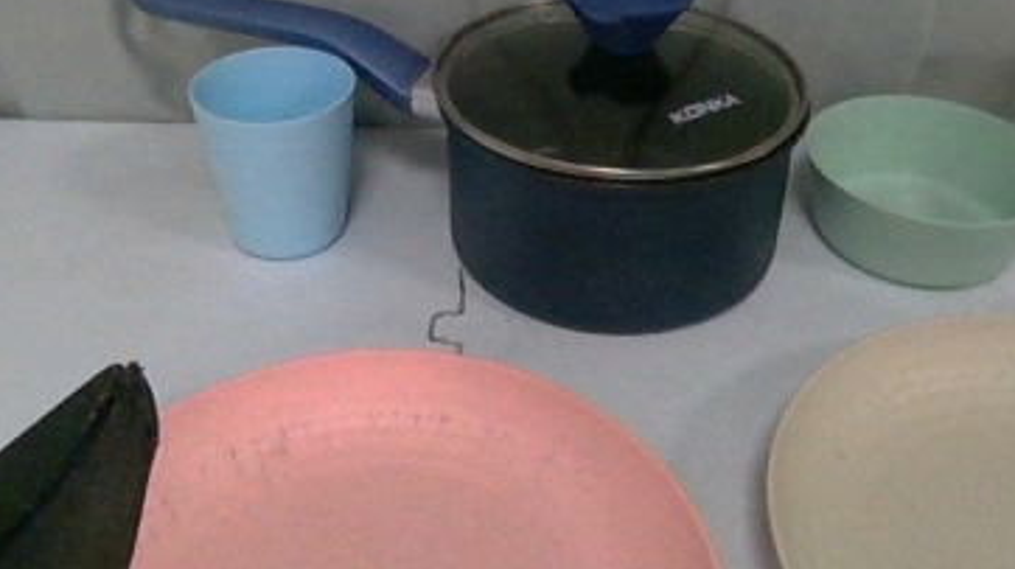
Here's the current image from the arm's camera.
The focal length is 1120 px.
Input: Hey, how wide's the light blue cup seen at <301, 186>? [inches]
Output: 2.5 inches.
